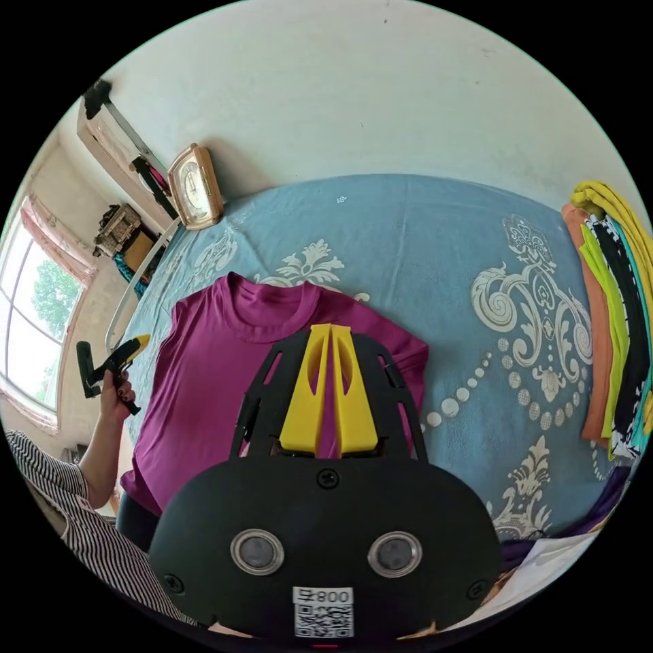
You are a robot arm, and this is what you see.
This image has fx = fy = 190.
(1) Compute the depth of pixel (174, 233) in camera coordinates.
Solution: 97.1 cm
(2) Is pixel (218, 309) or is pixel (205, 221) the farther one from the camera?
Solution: Pixel (205, 221)
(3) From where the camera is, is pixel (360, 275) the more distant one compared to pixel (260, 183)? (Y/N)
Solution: N
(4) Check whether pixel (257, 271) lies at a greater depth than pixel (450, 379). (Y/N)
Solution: Y
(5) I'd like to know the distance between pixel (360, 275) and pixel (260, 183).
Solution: 79.1 cm
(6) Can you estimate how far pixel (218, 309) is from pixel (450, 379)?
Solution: 52.4 cm
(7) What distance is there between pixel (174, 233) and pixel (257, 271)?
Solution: 114.2 cm
